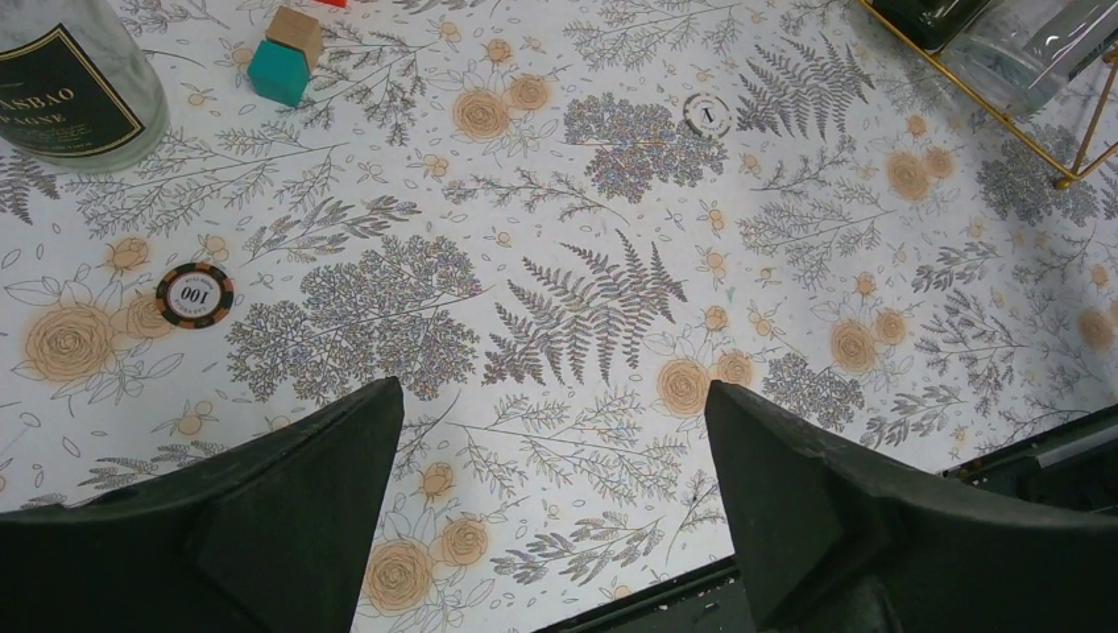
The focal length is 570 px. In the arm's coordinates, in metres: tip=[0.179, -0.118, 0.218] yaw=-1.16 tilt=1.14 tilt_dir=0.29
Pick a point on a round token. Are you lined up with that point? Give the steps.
Round token: at (708, 115)
Spot straight below the gripper: (473, 435)
Error right in the image ≈ 0.173 m
Error up in the image ≈ 0.249 m
Image right, in the arm's axes = (cos(yaw), sin(yaw)) = (cos(-1.16), sin(-1.16)) = (0.399, -0.917)
Image up, in the arm's axes = (-sin(yaw), cos(yaw)) = (0.917, 0.399)
Move = error right · image right + error up · image up = 0.173 · (0.399, -0.917) + 0.249 · (0.917, 0.399) = (0.297, -0.059) m
New position = tip + move = (0.179, -0.118) + (0.297, -0.059) = (0.476, -0.177) m
Distance to move = √(0.297² + (-0.059)²) = 0.303 m
Lined up (within 0.02 m)? 0.303 ≥ 0.02, so no
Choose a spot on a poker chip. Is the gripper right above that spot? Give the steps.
Poker chip: at (195, 286)
Spot straight below the gripper: (473, 435)
Error right in the image ≈ -0.164 m
Error up in the image ≈ 0.082 m
Image right, in the arm's axes = (cos(yaw), sin(yaw)) = (cos(-1.16), sin(-1.16)) = (0.399, -0.917)
Image up, in the arm's axes = (-sin(yaw), cos(yaw)) = (0.917, 0.399)
Move = error right · image right + error up · image up = -0.164 · (0.399, -0.917) + 0.082 · (0.917, 0.399) = (0.010, 0.183) m
New position = tip + move = (0.179, -0.118) + (0.010, 0.183) = (0.189, 0.065) m
Distance to move = √(0.010² + 0.183²) = 0.183 m
Lined up (within 0.02 m)? 0.183 ≥ 0.02, so no
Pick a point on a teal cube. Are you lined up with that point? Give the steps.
Teal cube: at (277, 69)
Spot straight below the gripper: (473, 435)
Error right in the image ≈ -0.131 m
Error up in the image ≈ 0.217 m
Image right, in the arm's axes = (cos(yaw), sin(yaw)) = (cos(-1.16), sin(-1.16)) = (0.399, -0.917)
Image up, in the arm's axes = (-sin(yaw), cos(yaw)) = (0.917, 0.399)
Move = error right · image right + error up · image up = -0.131 · (0.399, -0.917) + 0.217 · (0.917, 0.399) = (0.147, 0.207) m
New position = tip + move = (0.179, -0.118) + (0.147, 0.207) = (0.326, 0.089) m
Distance to move = √(0.147² + 0.207²) = 0.254 m
Lined up (within 0.02 m)? 0.254 ≥ 0.02, so no
